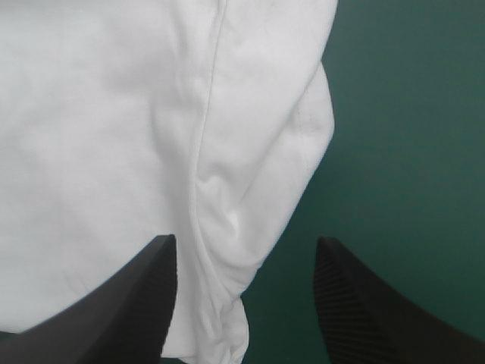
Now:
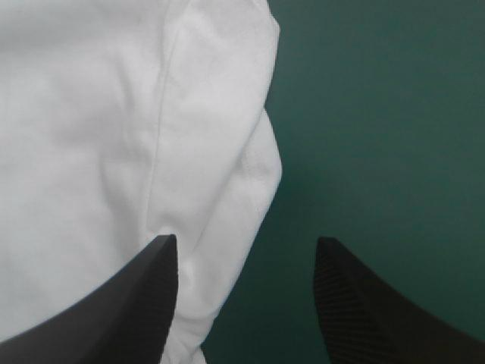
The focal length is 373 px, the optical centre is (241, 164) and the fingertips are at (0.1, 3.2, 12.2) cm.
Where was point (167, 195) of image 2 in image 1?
[218, 144]
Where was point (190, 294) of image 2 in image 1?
[235, 243]
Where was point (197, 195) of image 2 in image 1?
[247, 147]
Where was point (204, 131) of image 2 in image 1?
[258, 81]
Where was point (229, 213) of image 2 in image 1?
[278, 167]
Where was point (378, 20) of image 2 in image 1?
out of view
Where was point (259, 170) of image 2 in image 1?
[312, 126]
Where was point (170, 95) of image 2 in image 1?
[226, 40]
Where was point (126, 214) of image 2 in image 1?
[176, 162]
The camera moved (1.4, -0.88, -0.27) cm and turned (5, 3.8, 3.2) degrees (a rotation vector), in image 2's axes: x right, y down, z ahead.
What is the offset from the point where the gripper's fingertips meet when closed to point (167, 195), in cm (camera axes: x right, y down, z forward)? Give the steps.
Match in image 1: (218, 144)
Lens distortion: small
Without the rotation = (218, 144) rotated by (-5, -3.8, -3.2) degrees = (193, 179)
Parallax in x = 193 - 167 = 26 px
Pixels from centre = 193 - 241 = -48 px
Depth = (focal length * move right - pixels from centre * move ahead) / parallax = (373 * 1.4 - (-48) * (-0.27)) / 26 = (522.2 - 12.96) / 26 = 509.24 / 26 = 19.6 cm
Right of the camera = (x - centre x) * depth / focal length = (167 - 241) * 19.6 / 373 = -3.9 cm
Down from the camera = (y - centre y) * depth / focal length = (195 - 164) * 19.6 / 373 = 1.6 cm
From the fingertips = (right, down, depth) - fingertips = (-3.9, 1.6, 19.6) - (0.1, 3.2, 12.2) = (-4.0, -1.6, 7.4) cm
Is that point where the fingertips would close? no
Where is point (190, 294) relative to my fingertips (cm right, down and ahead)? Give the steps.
Match in image 1: (235, 243)
Lens distortion: small
Without the rotation = (235, 243) rotated by (-5, -3.8, -3.2) degrees = (215, 279)
Parallax in x = 215 - 190 = 25 px
Pixels from centre = 215 - 241 = -26 px
Depth = (focal length * move right - pixels from centre * move ahead) / parallax = (373 * 1.4 - (-26) * (-0.27)) / 25 = (522.2 - 7.02) / 25 = 515.18 / 25 = 20.6 cm
Right of the camera = (x - centre x) * depth / focal length = (190 - 241) * 20.6 / 373 = -2.8 cm
Down from the camera = (y - centre y) * depth / focal length = (294 - 164) * 20.6 / 373 = 7.2 cm
From the fingertips = (right, down, depth) - fingertips = (-2.8, 7.2, 20.6) - (0.1, 3.2, 12.2) = (-2.9, 4.0, 8.4) cm
Is that point where the fingertips would close? no
